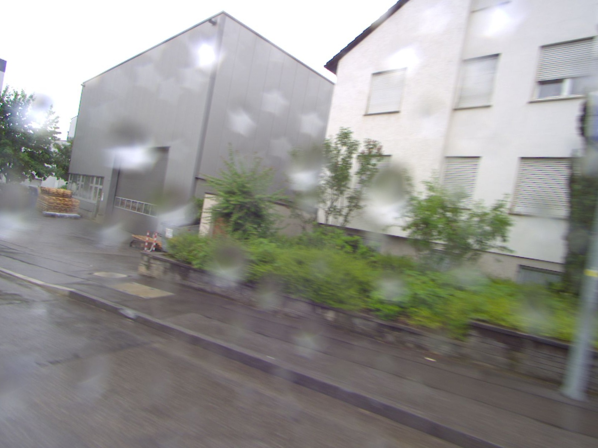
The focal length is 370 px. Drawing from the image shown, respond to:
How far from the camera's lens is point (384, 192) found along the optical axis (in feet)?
39.4

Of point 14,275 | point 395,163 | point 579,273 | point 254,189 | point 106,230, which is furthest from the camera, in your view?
point 106,230

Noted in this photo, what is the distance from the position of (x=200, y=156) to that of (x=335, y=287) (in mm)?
12754

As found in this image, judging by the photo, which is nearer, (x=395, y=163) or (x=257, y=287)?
(x=257, y=287)

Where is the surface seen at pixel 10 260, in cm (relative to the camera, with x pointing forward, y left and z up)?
(859, 699, -85)

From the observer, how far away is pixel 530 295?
22.7 feet

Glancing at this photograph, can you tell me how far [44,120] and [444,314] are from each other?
40.8 metres

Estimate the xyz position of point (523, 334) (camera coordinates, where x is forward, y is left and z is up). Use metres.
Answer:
(4.78, -2.84, -1.35)

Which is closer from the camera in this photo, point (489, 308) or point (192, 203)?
point (489, 308)

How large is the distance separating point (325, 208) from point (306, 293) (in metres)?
7.48

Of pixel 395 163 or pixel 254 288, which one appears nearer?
pixel 254 288

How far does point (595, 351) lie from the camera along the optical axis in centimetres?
450

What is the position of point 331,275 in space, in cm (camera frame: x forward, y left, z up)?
(626, -55, -84)

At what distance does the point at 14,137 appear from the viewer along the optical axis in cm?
3210

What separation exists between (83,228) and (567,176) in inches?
857

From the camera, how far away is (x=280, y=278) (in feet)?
21.4

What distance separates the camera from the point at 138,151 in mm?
22994

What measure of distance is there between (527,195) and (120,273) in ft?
32.9

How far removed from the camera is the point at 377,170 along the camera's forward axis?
10434mm

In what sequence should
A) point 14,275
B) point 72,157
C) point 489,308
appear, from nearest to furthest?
point 489,308 < point 14,275 < point 72,157

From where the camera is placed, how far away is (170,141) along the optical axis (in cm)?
1917

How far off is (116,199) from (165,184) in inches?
320

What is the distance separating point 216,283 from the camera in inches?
284
